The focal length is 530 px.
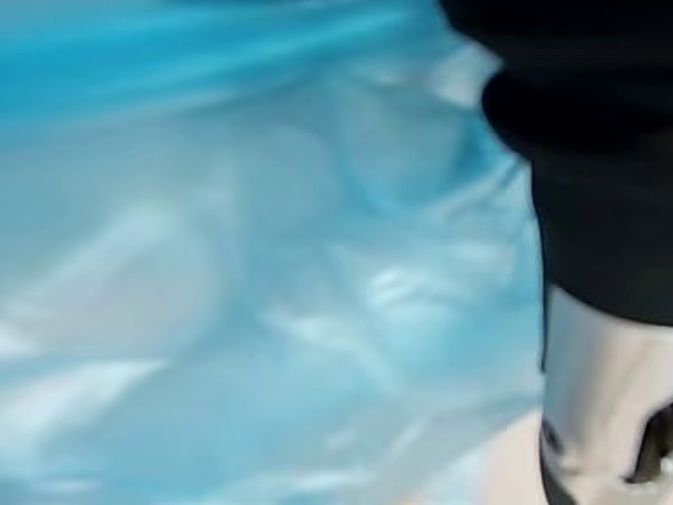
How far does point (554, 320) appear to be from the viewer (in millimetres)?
127

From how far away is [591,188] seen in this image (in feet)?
0.323

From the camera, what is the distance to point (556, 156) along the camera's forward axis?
94mm

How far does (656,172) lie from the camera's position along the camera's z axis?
0.081 m

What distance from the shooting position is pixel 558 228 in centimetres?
11.4

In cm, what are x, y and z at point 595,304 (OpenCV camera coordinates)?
(6.0, 1.2, 11.8)

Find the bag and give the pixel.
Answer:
(155, 305)

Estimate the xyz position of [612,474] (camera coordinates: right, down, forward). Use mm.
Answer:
(76, 61, 141)

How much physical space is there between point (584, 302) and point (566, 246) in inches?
0.58

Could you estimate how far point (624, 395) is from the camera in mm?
124

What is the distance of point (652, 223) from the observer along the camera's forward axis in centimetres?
10.8

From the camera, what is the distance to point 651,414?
0.410ft

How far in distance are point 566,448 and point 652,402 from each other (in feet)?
0.099
